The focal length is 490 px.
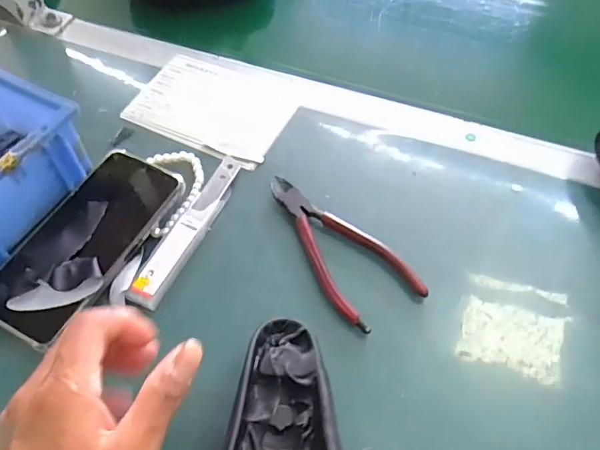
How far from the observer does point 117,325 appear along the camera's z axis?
25.1 cm

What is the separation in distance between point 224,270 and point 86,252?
4.14 inches

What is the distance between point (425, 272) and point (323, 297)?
8.7cm

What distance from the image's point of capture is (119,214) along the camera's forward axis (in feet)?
1.282

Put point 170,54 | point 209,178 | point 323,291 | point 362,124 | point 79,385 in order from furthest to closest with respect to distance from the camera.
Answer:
point 170,54, point 362,124, point 209,178, point 323,291, point 79,385

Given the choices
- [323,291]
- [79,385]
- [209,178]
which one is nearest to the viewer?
[79,385]

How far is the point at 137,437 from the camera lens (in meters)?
0.212

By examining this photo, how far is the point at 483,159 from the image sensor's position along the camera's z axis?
46.1 cm

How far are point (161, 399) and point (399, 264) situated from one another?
0.720ft

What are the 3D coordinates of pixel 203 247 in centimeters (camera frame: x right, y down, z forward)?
(-7.9, 1.9, 40.0)

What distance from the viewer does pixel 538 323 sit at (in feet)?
1.209

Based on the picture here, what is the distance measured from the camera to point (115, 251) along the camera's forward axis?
1.217 feet

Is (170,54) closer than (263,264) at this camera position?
No

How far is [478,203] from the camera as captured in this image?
426mm

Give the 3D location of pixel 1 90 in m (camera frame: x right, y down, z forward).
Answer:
(-0.266, -0.120, 0.435)

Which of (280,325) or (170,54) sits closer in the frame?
(280,325)

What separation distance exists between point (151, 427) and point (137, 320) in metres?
0.063

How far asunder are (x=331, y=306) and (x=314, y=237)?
0.202 ft

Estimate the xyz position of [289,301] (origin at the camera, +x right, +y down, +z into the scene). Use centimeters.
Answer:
(-0.8, 5.9, 37.4)

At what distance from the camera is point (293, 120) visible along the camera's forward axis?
1.581 feet

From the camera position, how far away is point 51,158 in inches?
14.96

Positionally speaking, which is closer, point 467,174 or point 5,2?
point 467,174

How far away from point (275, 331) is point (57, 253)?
0.179m
